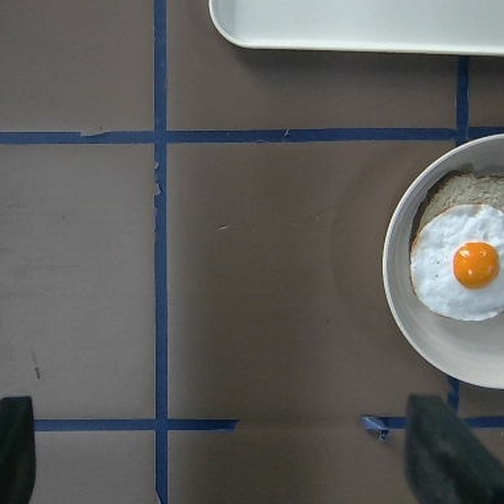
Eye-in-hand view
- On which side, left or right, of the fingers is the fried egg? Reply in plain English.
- Right, no doubt.
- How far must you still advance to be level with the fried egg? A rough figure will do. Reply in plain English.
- Around 31 cm to go.
